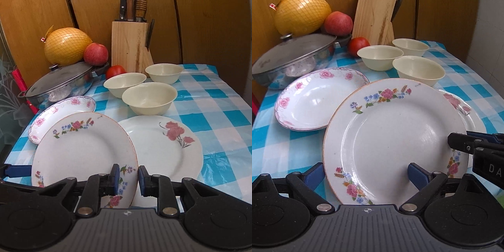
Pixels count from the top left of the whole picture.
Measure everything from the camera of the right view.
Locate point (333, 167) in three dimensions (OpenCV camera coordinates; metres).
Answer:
(-0.045, 0.041, 0.137)

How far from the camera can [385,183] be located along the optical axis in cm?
14.8

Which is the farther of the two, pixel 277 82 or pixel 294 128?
pixel 277 82

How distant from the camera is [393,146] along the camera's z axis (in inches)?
6.40

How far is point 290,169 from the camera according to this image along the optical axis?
0.175m

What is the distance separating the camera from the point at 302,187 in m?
0.071

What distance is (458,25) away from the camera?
0.485m

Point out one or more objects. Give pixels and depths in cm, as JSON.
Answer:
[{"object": "lidded steel pan", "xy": [291, 58], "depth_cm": 24.1}, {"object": "deep pink-flower plate", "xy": [318, 101], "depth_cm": 26.1}, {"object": "red-flower plate", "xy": [463, 109], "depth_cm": 24.3}]

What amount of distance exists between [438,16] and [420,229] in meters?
0.689

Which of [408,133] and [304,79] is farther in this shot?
[304,79]

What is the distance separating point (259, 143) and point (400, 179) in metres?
0.250

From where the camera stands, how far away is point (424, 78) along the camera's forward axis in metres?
0.329

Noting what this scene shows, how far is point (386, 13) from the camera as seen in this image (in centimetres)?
34.0

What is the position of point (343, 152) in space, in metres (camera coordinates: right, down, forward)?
(-0.036, 0.027, 0.149)

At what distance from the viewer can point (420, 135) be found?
0.167 meters

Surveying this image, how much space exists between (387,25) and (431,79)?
25.9 cm

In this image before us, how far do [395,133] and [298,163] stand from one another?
144 millimetres
